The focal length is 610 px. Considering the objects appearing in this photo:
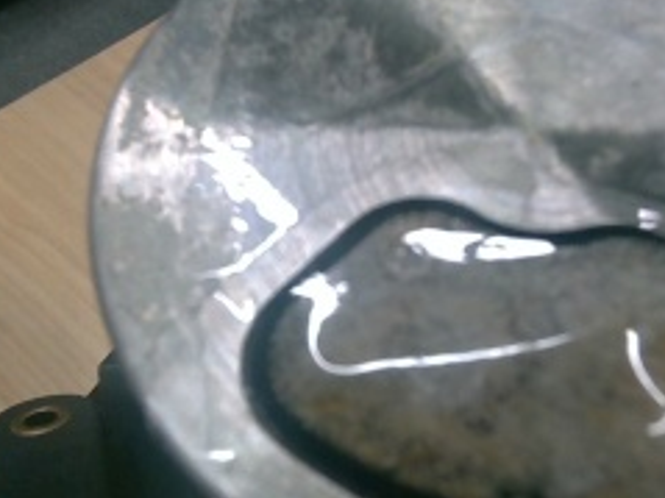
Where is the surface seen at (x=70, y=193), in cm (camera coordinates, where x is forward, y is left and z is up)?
(37.7, 15.7, 3.4)

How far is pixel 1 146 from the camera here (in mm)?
402

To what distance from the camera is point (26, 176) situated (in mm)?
386

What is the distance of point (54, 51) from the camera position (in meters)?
1.386

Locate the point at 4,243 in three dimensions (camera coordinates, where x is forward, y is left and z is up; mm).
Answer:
(359, 187, 3)

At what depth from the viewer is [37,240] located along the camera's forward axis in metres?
0.359

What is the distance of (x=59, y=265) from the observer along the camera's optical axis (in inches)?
13.71

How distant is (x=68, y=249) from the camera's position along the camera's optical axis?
0.355 meters

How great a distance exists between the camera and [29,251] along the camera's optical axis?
13.96 inches

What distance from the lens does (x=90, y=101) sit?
422 mm

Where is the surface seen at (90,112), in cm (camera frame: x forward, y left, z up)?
(41.6, 16.0, 9.1)

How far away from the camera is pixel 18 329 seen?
0.326 m
